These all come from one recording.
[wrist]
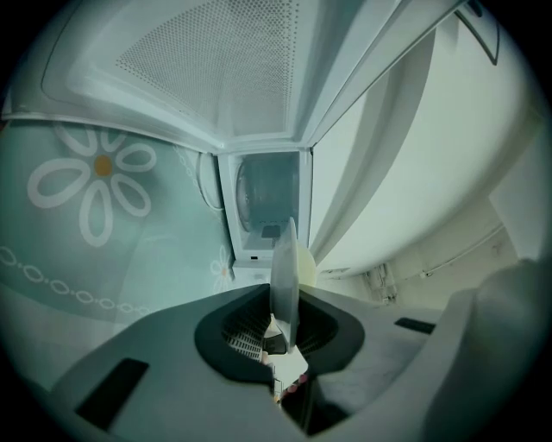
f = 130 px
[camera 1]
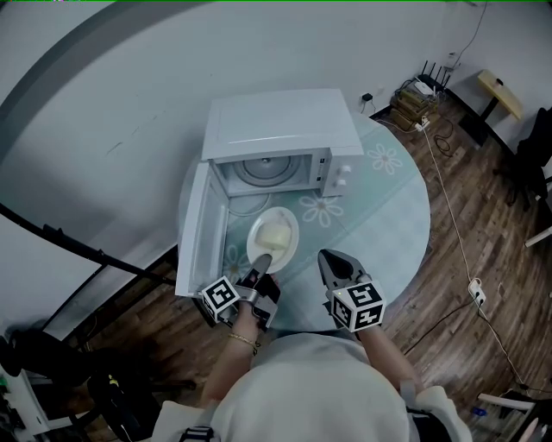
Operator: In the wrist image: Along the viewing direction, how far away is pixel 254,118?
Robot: 166 millimeters
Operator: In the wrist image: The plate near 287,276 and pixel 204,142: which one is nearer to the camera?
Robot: The plate near 287,276
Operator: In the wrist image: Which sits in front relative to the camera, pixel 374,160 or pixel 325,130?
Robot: Pixel 325,130
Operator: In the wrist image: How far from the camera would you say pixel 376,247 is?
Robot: 1409 millimeters
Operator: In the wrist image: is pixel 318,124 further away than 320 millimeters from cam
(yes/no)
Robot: No
